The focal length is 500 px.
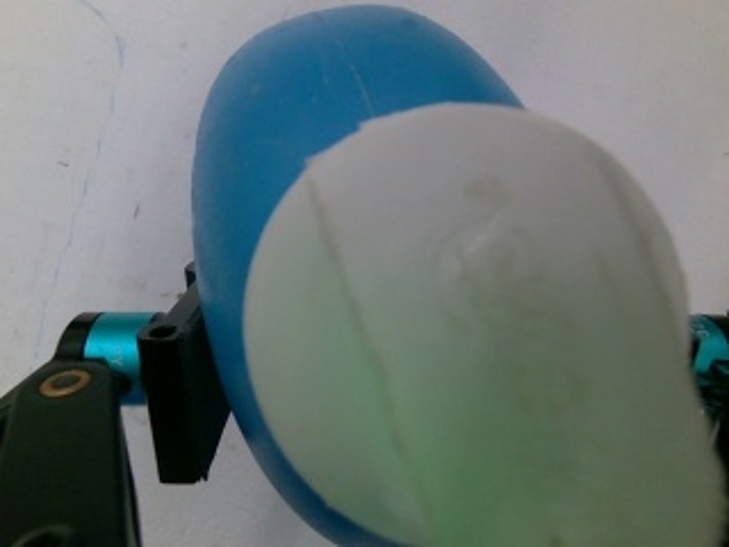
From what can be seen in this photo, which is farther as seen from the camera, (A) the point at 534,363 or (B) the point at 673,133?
(B) the point at 673,133

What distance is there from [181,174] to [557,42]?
0.19 metres

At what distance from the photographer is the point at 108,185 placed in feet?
0.71

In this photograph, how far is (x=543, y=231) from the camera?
6.3 cm

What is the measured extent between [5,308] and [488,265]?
0.23 m

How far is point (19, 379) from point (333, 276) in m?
0.21

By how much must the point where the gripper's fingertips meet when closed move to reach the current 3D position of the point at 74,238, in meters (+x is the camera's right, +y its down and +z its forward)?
(-0.135, -0.023, 0.101)

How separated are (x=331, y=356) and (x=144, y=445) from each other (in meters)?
0.19

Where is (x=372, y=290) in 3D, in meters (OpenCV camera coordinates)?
(0.001, 0.002, 0.061)

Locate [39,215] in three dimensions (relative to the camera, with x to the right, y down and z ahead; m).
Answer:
(-0.145, -0.026, 0.215)

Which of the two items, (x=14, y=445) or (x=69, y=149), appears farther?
(x=69, y=149)

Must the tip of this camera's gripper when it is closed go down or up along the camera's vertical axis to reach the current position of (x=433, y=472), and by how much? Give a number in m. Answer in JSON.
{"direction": "down", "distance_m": 0.017}

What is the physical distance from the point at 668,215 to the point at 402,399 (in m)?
0.23

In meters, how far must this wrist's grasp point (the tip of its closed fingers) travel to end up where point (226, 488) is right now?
0.15

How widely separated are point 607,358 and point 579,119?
0.669 ft

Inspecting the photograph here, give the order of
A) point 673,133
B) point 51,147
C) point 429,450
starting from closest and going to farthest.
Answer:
point 429,450 → point 51,147 → point 673,133

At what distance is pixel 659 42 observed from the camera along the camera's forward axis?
240 mm

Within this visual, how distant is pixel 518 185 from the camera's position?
0.07 m

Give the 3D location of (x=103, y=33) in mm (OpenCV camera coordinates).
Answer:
(-119, -110, 220)

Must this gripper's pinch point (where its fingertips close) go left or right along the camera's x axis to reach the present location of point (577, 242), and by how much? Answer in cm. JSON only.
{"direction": "right", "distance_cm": 2.2}

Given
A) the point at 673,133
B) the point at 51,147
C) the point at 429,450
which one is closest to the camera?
the point at 429,450

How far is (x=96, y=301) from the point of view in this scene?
215 mm

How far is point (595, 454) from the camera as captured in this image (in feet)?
0.20

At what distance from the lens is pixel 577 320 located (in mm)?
63

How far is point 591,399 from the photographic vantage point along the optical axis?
6.2 cm

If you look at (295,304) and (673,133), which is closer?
(295,304)

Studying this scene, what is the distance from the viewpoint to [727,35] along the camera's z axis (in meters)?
0.24
